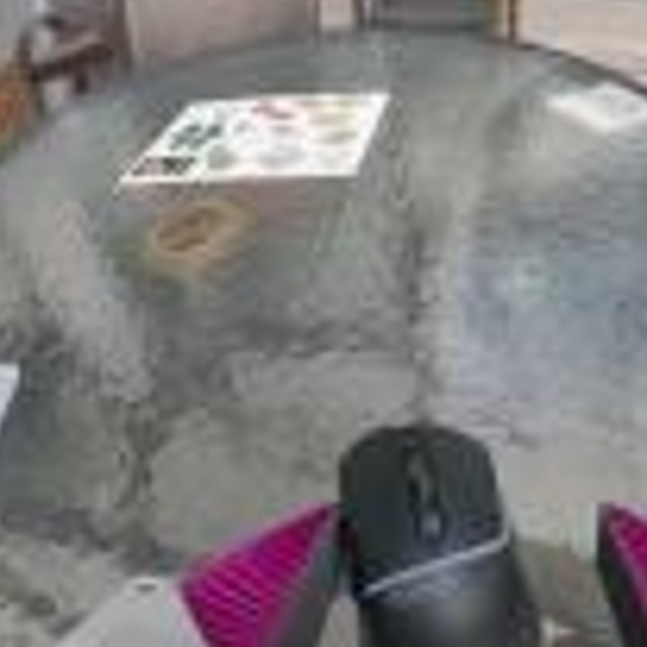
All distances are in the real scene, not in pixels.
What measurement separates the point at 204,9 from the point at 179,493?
1275 mm

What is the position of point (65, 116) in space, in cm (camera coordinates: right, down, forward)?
(-35.3, -25.6, 62.2)

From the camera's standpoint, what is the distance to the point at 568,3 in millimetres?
2094

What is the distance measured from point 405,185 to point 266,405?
0.629 feet

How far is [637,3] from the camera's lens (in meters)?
2.003

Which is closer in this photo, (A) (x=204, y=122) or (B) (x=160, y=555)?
(B) (x=160, y=555)

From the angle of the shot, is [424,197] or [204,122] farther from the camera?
[204,122]

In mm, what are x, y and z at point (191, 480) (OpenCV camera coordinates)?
(-63, 70, 240)

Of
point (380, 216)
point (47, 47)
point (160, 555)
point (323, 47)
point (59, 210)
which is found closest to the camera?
point (160, 555)

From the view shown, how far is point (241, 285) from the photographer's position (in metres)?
0.325

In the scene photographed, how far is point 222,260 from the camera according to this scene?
0.344m

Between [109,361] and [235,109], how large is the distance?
31.4 centimetres

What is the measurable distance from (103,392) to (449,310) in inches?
7.65

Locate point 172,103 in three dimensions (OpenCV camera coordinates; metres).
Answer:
(-0.178, -0.235, 0.559)

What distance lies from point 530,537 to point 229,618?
5.43 inches

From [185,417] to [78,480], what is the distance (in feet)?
0.222

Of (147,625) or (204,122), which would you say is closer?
(147,625)

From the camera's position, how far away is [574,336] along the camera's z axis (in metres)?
0.256

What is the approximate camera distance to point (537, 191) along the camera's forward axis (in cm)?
34.6

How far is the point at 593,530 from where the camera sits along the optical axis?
0.188m

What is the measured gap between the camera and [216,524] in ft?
0.731

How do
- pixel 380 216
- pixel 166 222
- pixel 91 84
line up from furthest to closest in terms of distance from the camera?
1. pixel 91 84
2. pixel 166 222
3. pixel 380 216

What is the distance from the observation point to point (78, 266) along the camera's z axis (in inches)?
14.70
